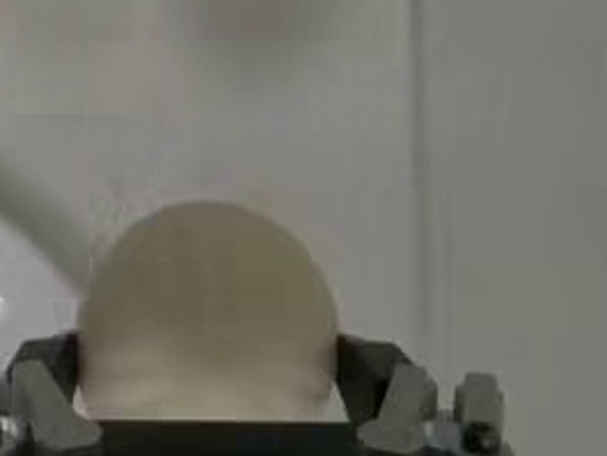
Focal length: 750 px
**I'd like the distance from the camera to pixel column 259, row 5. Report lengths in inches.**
17.5

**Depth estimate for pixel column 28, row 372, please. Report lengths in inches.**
6.8

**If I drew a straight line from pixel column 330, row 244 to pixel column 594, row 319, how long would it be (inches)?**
7.9

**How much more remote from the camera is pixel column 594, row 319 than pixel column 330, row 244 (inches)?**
3.2

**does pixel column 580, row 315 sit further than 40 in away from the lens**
no

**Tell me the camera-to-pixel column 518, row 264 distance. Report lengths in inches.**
20.5

